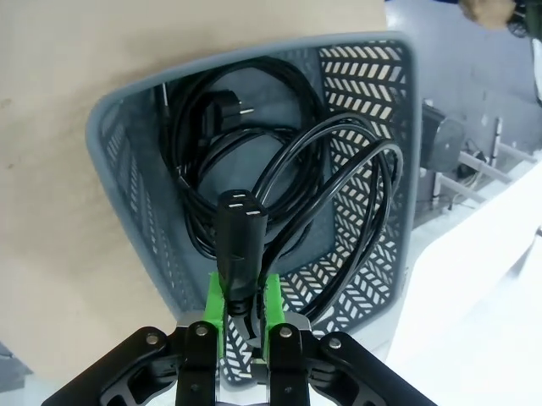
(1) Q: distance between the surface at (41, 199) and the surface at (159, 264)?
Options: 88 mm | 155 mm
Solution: 155 mm
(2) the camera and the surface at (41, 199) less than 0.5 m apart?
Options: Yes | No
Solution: Yes
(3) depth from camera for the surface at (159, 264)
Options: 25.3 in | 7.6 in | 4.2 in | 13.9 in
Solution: 7.6 in
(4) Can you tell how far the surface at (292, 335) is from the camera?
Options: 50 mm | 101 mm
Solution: 101 mm
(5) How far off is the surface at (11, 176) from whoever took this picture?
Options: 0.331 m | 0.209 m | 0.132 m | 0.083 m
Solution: 0.209 m
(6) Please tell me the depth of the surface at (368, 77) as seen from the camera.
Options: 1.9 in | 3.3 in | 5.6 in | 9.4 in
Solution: 9.4 in
